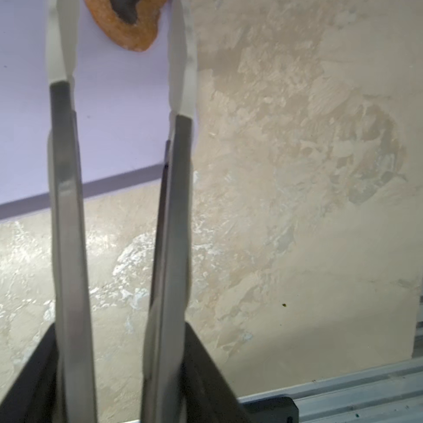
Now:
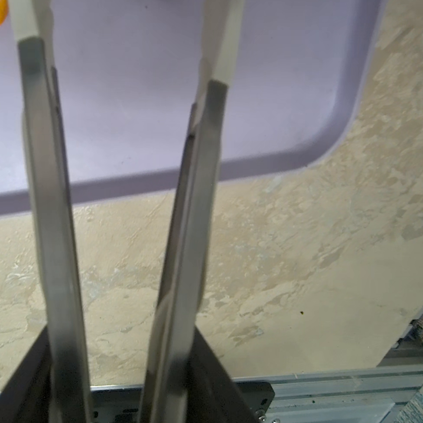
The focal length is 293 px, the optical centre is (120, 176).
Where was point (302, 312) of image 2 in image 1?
[284, 304]
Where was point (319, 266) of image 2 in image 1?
[277, 251]
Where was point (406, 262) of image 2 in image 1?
[372, 227]
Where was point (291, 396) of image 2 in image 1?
[326, 412]
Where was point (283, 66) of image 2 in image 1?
[152, 84]
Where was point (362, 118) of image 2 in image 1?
[246, 105]
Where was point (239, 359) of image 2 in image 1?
[239, 371]
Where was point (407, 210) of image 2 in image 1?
[340, 175]
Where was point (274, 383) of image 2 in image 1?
[298, 398]
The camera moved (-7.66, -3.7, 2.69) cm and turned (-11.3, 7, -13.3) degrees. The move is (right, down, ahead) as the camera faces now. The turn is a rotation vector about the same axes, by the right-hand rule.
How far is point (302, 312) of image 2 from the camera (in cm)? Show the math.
In image 1: (284, 304)
Lens distortion: small, but non-square pixels can throw off triangulation
Estimated depth ≈ 27.1 cm
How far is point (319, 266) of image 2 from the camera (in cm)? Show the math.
In image 1: (277, 251)
Lens distortion: small, but non-square pixels can throw off triangulation
Estimated depth ≈ 24.7 cm
